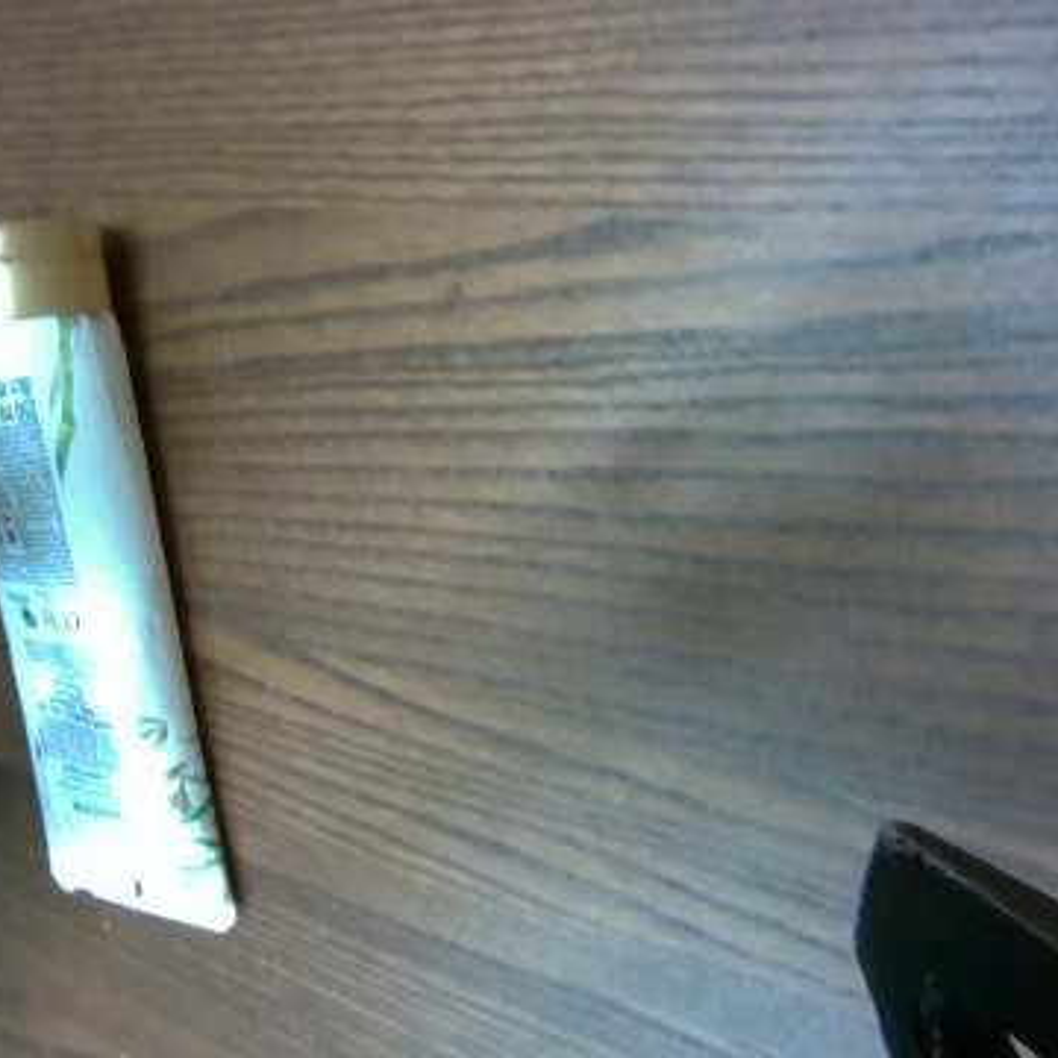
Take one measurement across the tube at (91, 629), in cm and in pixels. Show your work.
Physical span ≈ 20.4 cm
Endpoints: (3, 225), (153, 911)
Apparent span = √((153 - 3)² + (911 - 225)²) = 702 px
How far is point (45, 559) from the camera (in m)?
0.270
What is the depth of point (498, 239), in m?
0.227
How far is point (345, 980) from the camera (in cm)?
28.2
